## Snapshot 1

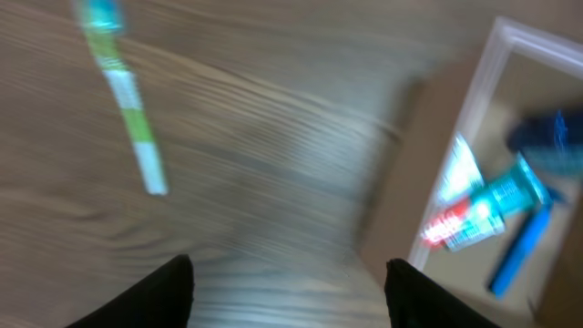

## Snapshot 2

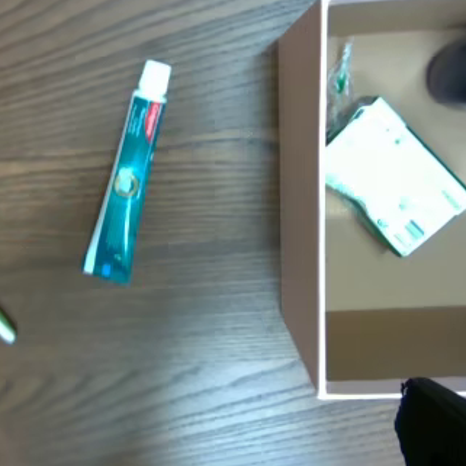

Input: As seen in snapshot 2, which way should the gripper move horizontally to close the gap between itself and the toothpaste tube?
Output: left
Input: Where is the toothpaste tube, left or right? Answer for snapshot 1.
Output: right
